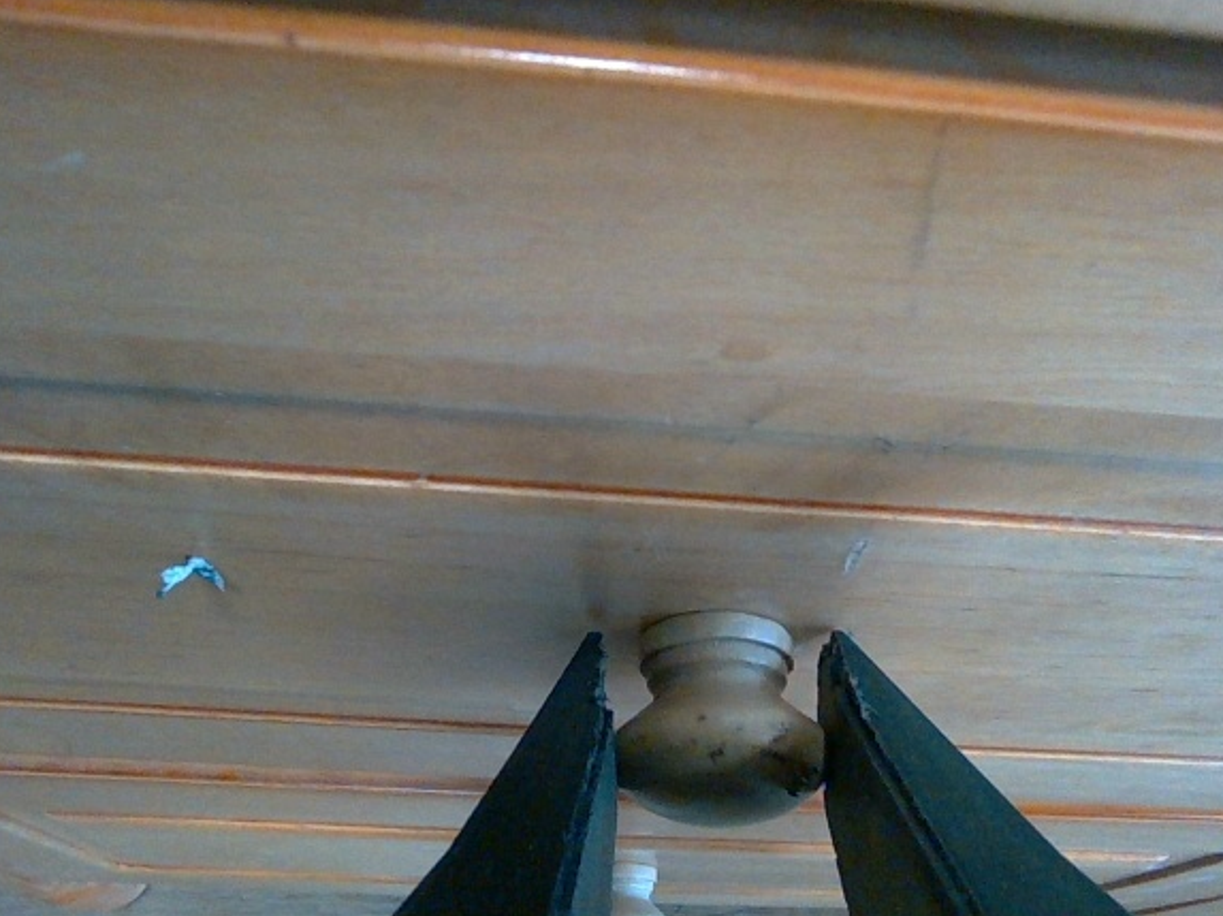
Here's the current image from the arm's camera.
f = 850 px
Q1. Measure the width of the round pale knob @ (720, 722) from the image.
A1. 1.8 cm.

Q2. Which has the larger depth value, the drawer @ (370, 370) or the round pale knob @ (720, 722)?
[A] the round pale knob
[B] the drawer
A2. A

